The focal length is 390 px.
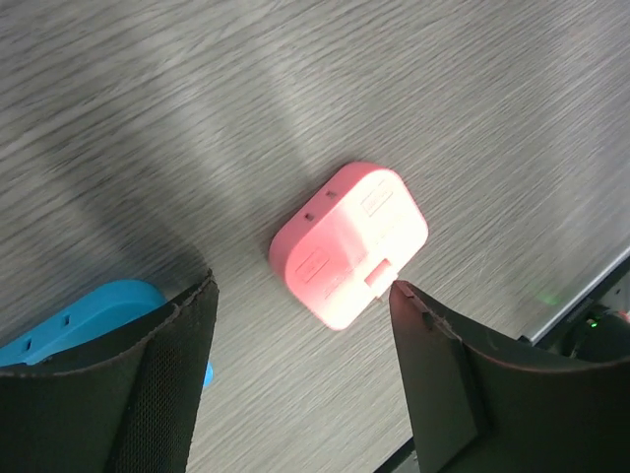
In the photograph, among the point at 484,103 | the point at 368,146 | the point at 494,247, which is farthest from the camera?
the point at 494,247

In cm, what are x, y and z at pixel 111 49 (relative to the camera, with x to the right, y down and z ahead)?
(-5.8, -5.4, 10.9)

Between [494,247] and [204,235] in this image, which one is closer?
[204,235]

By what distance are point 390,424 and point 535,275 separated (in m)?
0.153

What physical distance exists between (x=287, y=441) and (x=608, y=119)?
11.51 inches

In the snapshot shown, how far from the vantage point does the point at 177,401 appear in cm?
10.2

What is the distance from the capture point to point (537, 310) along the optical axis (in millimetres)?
313

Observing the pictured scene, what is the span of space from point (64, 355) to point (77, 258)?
5.7cm

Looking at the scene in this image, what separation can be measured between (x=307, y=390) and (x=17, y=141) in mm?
167

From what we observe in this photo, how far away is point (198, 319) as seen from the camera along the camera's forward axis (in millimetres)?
122

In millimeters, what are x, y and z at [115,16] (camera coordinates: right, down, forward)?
(-56, -62, 107)

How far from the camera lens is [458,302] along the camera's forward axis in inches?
9.76

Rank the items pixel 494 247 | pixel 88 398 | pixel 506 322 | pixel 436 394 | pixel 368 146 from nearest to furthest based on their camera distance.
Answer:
pixel 88 398
pixel 436 394
pixel 368 146
pixel 494 247
pixel 506 322

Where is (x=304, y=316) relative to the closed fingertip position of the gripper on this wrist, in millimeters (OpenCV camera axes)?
(-2, 19, 36)

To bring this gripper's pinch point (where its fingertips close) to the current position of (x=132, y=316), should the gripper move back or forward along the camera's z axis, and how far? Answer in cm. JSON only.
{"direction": "back", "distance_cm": 2.4}

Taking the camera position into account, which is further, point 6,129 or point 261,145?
point 261,145

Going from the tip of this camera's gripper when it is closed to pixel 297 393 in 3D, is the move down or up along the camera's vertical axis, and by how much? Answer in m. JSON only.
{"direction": "down", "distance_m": 0.063}

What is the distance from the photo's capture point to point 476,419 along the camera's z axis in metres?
0.076

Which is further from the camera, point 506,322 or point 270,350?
point 506,322

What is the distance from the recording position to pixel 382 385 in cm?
24.0

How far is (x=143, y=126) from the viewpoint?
12.1 cm

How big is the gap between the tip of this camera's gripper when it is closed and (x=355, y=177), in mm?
47

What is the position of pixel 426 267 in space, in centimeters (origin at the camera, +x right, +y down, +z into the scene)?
(6.3, 1.6, 21.8)

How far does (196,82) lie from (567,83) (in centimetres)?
21.3

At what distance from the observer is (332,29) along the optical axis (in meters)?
0.140

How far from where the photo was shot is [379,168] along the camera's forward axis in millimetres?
156

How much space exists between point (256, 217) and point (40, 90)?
78mm
